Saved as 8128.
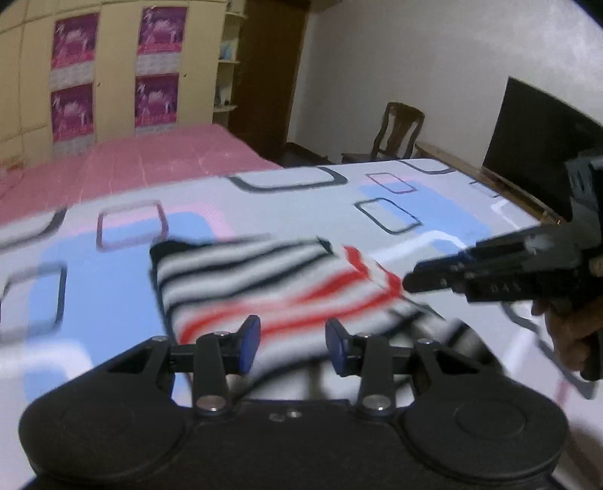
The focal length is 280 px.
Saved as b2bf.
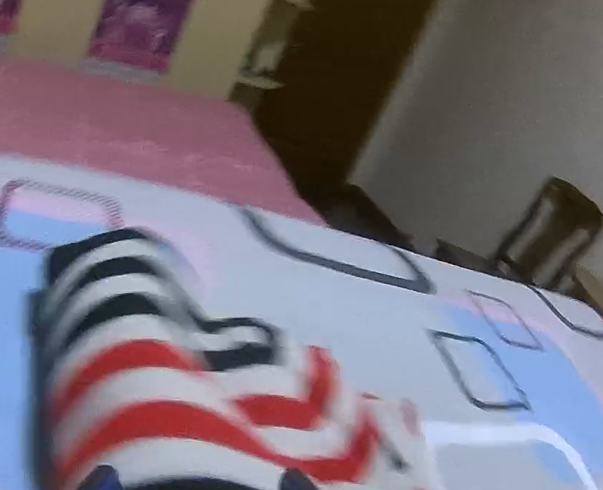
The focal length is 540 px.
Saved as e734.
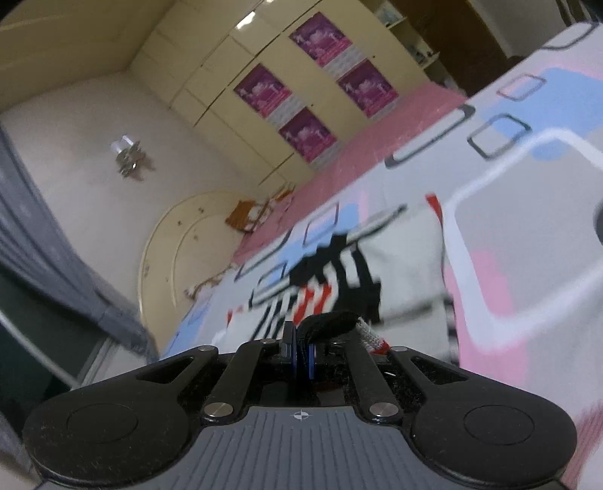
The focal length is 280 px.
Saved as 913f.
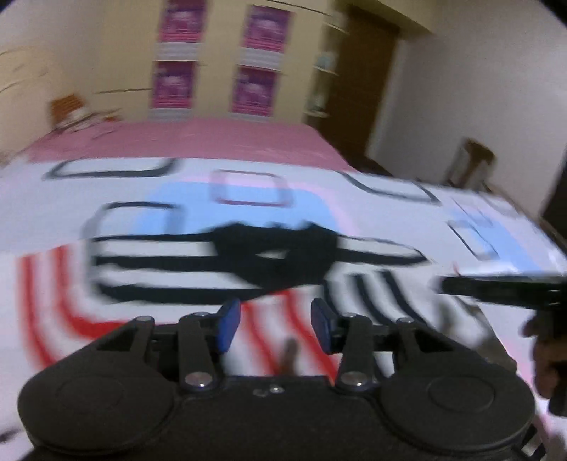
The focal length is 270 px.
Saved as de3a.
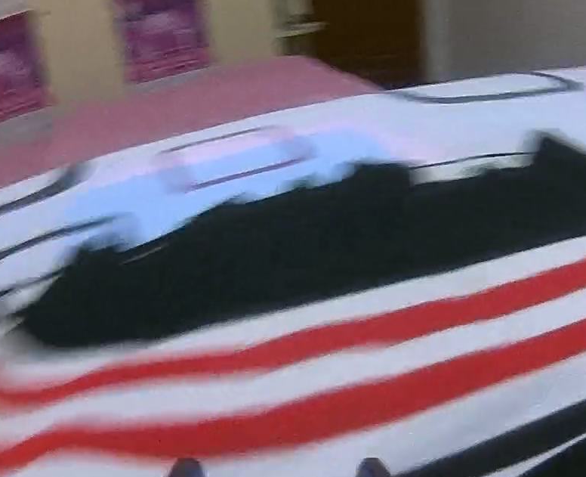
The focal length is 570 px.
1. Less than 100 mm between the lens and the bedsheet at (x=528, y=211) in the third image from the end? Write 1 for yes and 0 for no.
0
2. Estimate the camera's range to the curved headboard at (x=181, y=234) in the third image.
Approx. 1826 mm
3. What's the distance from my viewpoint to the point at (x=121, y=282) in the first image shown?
Approx. 262 mm
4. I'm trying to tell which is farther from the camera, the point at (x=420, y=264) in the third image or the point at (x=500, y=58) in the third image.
The point at (x=500, y=58) in the third image
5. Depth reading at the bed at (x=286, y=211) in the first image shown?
Approx. 445 mm
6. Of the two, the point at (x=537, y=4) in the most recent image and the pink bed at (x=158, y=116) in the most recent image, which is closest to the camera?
The pink bed at (x=158, y=116) in the most recent image
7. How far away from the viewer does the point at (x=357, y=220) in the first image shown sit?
Approx. 464 mm
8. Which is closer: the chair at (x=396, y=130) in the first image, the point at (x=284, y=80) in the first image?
The chair at (x=396, y=130) in the first image
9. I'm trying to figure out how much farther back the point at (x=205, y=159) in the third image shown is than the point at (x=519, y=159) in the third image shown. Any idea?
Approx. 2168 mm
